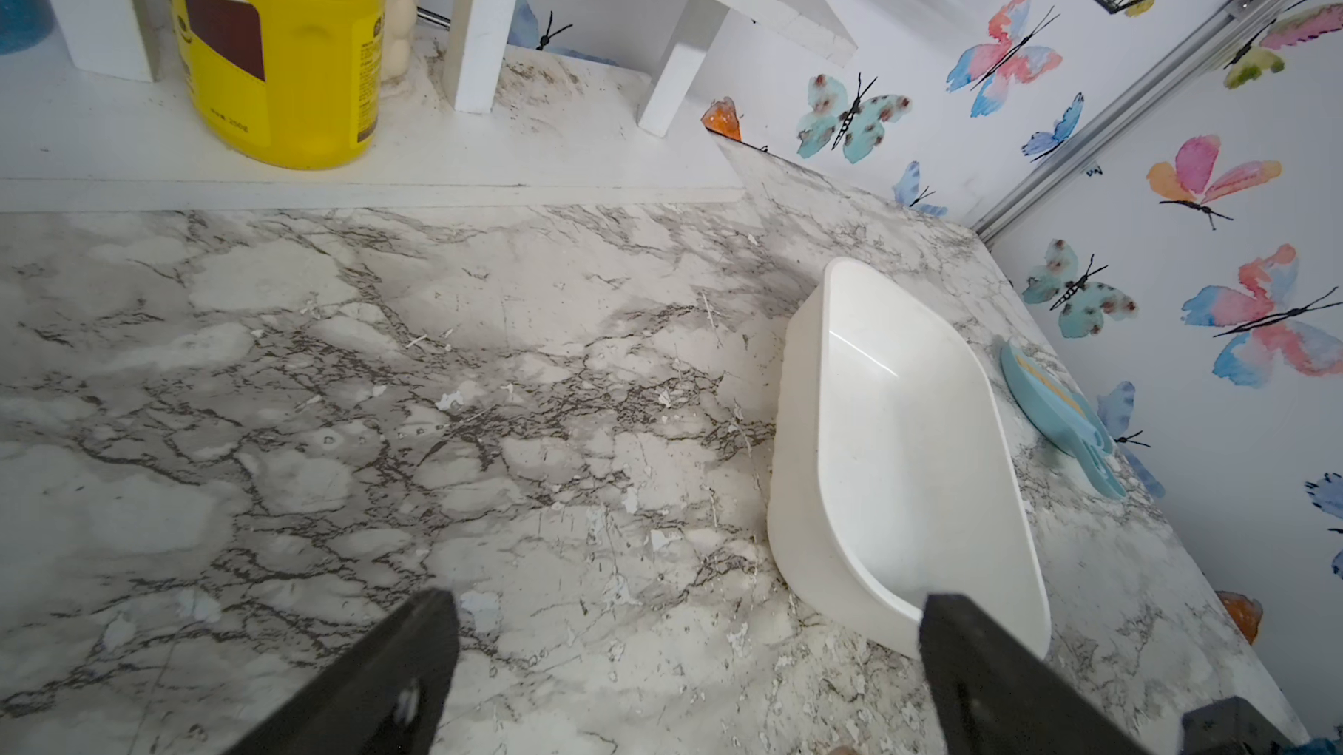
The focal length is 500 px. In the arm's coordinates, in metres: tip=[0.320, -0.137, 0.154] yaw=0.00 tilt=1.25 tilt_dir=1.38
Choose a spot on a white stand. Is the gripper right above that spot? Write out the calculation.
White stand: at (476, 77)
Going straight down, the gripper lands at: (507, 713)
Error right in the picture ≈ -0.102 m
Error up in the picture ≈ 0.292 m
Picture right, in the arm's axes = (cos(yaw), sin(yaw)) = (cos(0.00), sin(0.00)) = (1.000, 0.000)
Picture up, in the arm's axes = (-sin(yaw), cos(yaw)) = (0.000, 1.000)
Move = error right · picture right + error up · picture up = -0.102 · (1.000, 0.000) + 0.292 · (0.000, 1.000) = (-0.102, 0.292) m
Target = tip + move = (0.320, -0.137) + (-0.102, 0.292) = (0.218, 0.155) m
Length of the move = √((-0.102)² + 0.292²) = 0.309 m
Lined up (within 0.02 m)? 0.309 ≥ 0.02, so no
